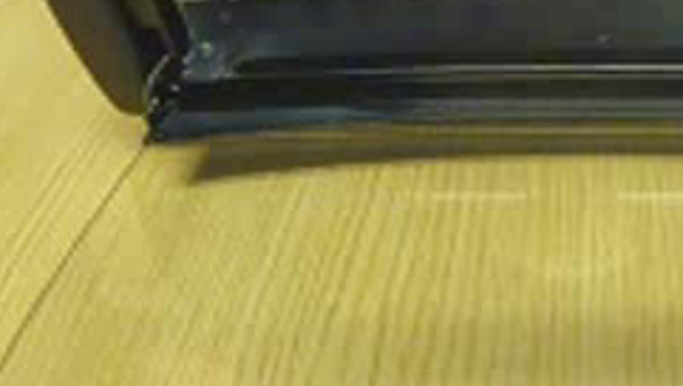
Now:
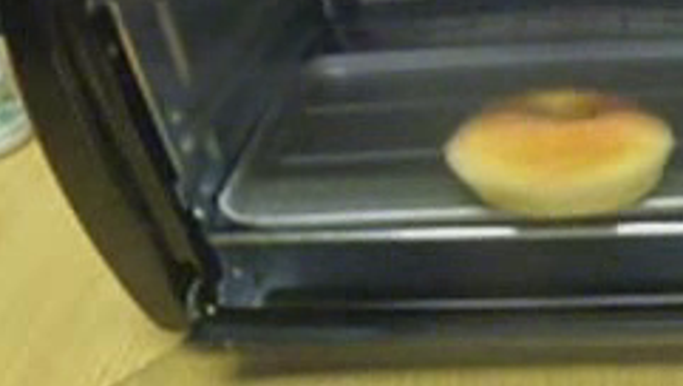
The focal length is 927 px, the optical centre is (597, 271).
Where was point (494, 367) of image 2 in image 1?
[488, 158]
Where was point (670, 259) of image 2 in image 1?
out of view
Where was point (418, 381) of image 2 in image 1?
[401, 172]
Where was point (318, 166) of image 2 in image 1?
out of view
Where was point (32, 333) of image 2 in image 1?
out of view
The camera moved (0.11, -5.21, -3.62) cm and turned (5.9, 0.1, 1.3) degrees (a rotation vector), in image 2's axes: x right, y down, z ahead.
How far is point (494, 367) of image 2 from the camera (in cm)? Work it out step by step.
In image 1: (488, 158)
Lens distortion: too large to triangulate
Depth by eye ≈ 34.6 cm
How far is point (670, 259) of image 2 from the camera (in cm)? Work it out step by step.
In image 1: out of view, so can't triangulate
Depth by eye ≈ 32.5 cm
